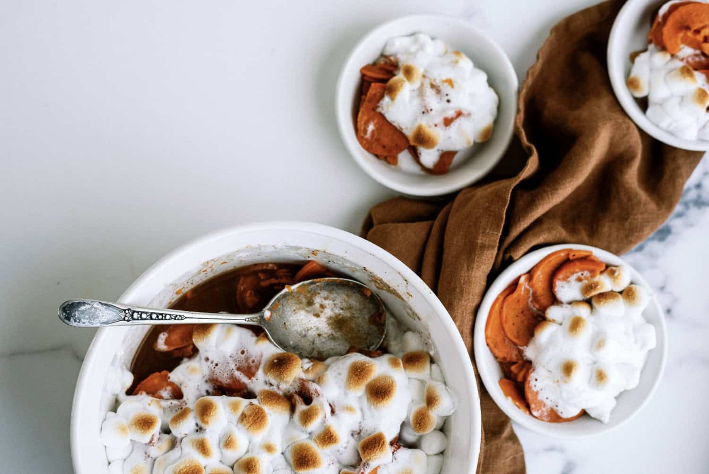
> Farther one, the small white ramekin near x=583, y=422 or the ornate spoon handle?
small white ramekin
> Not the length, the width: how wide is the small white ramekin near x=583, y=422 in cm?
12
> Which is greater in size, the antique silver spoon or the ornate spoon handle?
antique silver spoon
